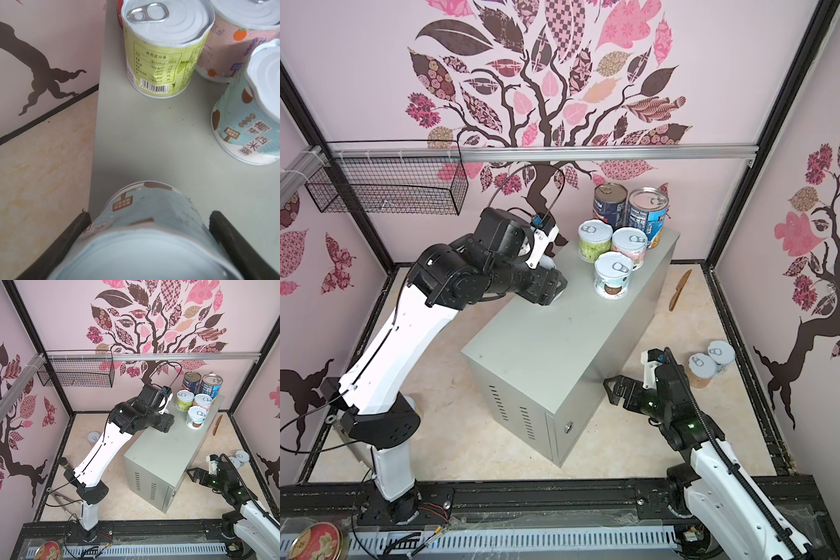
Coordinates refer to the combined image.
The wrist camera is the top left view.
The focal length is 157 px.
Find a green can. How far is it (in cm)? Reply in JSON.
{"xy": [163, 48], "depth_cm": 11.5}
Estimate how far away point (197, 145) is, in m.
0.15
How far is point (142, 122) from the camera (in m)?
0.16
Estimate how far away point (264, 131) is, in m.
0.11
